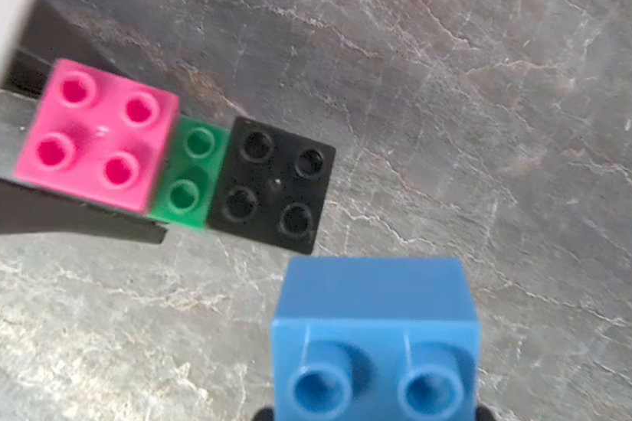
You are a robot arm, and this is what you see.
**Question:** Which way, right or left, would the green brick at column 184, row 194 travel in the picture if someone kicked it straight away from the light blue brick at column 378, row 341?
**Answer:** left

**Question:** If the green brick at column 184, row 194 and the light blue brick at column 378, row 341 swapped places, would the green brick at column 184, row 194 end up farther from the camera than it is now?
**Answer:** no

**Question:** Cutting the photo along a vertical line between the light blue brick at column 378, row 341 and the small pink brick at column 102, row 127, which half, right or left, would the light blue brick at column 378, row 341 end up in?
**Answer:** right

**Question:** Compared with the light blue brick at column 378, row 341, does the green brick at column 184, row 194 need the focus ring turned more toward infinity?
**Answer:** yes

